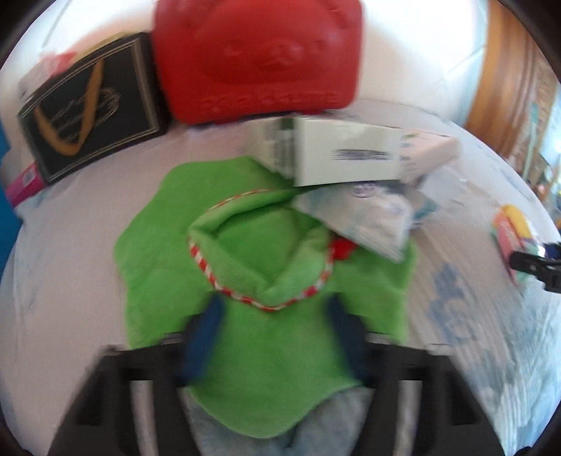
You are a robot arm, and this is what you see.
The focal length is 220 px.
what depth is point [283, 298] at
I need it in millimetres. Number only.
108
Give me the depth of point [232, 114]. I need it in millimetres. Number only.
258
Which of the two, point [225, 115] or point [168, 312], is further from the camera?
point [225, 115]
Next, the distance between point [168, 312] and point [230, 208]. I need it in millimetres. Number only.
76
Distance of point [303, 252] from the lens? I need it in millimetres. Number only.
121
